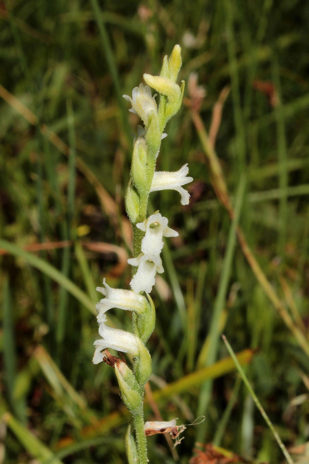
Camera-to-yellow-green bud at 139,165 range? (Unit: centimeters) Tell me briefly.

Looks like 10.9 cm.

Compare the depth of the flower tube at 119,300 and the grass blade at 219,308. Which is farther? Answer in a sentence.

I'd go with the grass blade.

